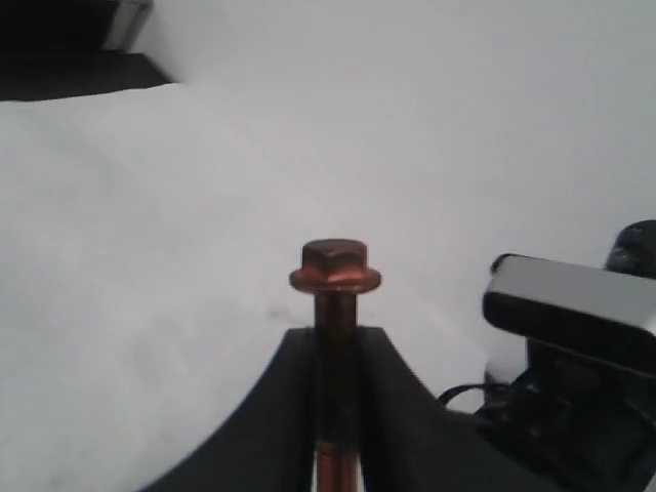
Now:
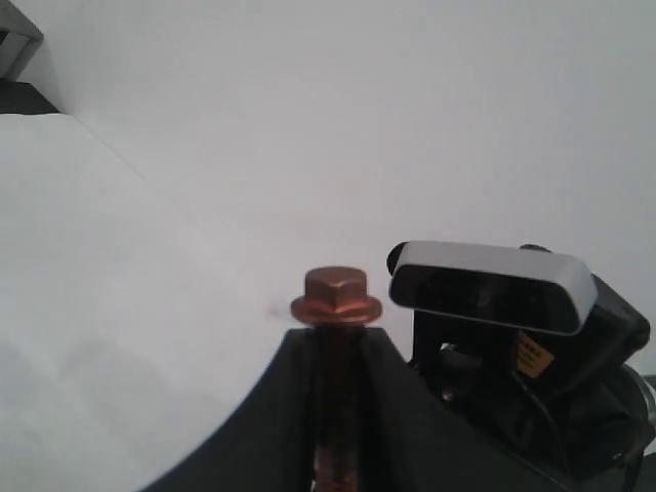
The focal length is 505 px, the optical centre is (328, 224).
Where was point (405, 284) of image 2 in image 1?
moved
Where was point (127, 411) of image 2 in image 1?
hidden
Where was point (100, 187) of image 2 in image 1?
[217, 159]
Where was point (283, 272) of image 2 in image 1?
[402, 242]
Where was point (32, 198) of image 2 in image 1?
[155, 177]
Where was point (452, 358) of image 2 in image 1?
moved
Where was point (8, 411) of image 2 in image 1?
[148, 408]
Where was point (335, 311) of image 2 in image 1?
moved
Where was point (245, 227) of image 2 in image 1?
[361, 195]
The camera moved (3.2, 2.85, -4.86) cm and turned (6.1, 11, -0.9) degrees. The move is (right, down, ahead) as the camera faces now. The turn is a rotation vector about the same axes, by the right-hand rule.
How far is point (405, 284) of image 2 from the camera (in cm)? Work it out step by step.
In image 1: it moved, so can't triangulate
Estimated depth ≈ 21.4 cm
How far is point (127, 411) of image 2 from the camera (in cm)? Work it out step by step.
In image 1: hidden, so can't triangulate
Estimated depth ≈ 41.8 cm
